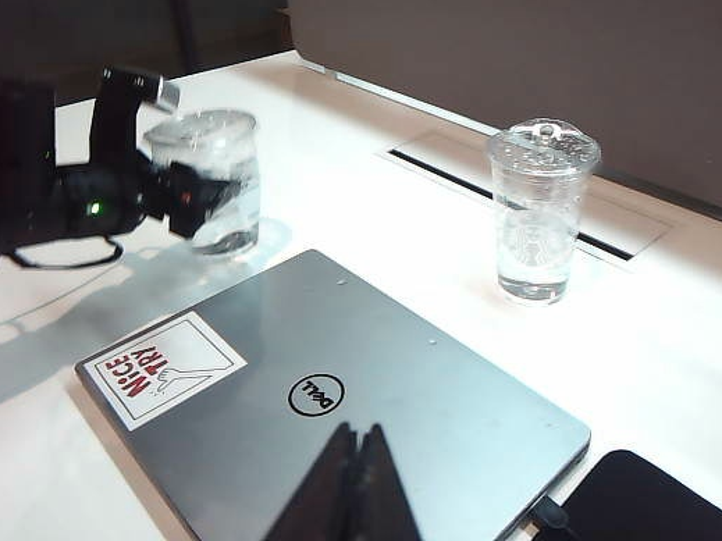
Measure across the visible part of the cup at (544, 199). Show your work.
Real span ≈ 16.6 cm
Edge pixels: (544, 118), (544, 303)
Apparent span = 303 − 118 = 185 px
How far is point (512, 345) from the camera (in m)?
0.531
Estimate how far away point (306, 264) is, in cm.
60.2
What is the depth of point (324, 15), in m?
1.079
